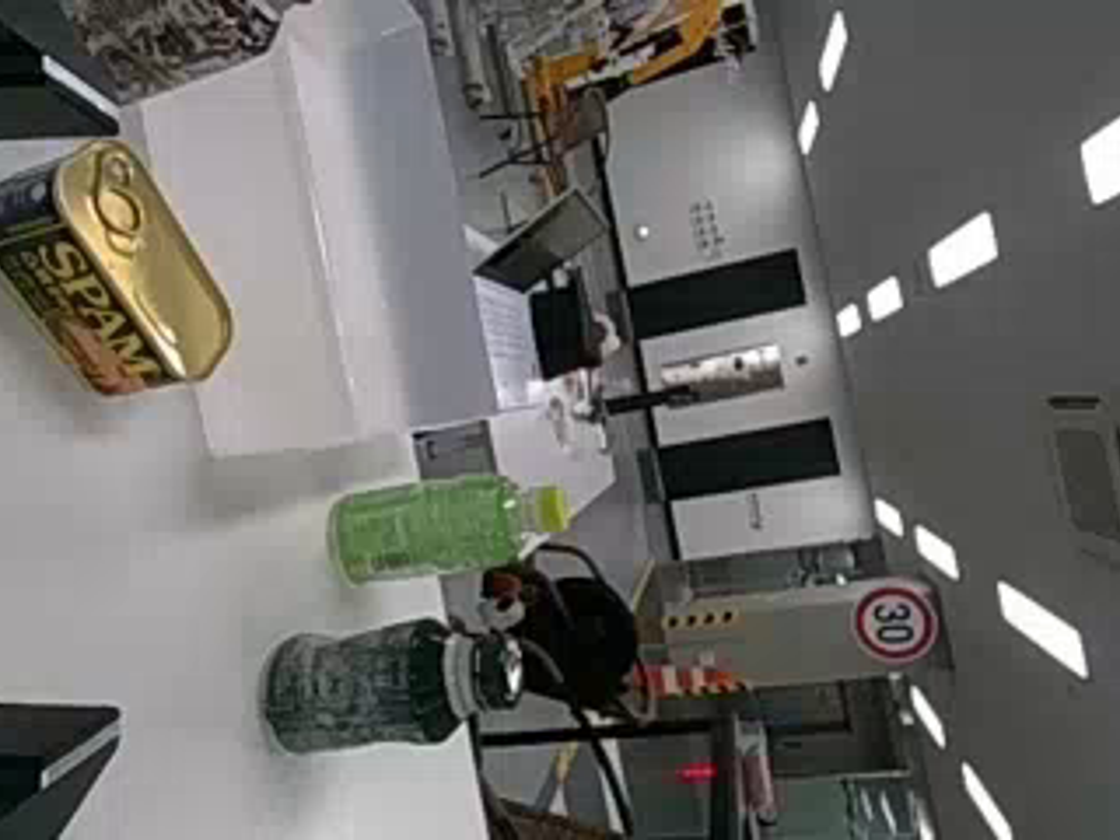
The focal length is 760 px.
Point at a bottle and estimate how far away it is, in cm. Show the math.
Location: (449, 526)
Opposite edges: (329, 541), (569, 511)
Size in the image = √((569 − 329)² + (541 − 511)²) = 242 px
Actual size ≈ 16.0 cm
Distance from the camera = focal length × actual size ÷ size in the image = 760 × 16.0 ÷ 242 = 50.2 cm
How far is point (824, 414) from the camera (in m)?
7.493
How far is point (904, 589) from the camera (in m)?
4.314
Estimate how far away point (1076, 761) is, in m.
4.379
